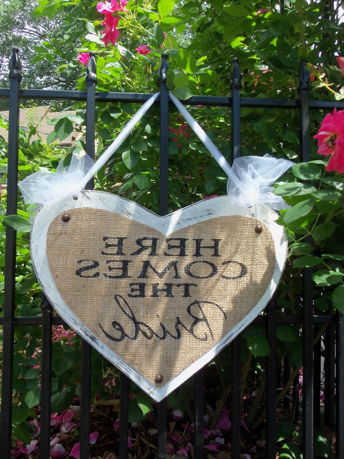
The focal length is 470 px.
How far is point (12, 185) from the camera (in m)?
0.783
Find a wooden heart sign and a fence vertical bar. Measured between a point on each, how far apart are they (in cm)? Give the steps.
Wooden heart sign: at (157, 279), depth: about 74.4 cm
Fence vertical bar: at (163, 212), depth: about 77.4 cm
Offset across the image: about 10.6 cm
Depth offset = 77.4 - 74.4 = 3.0 cm
Total distance = sqrt(offset across the image^2 + depth offset^2) = sqrt(10.6^2 + 3.0^2) = 11.0 cm
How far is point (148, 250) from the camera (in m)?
0.747
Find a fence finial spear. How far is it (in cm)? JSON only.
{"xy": [15, 65], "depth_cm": 78.5}
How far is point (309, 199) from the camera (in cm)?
70.1
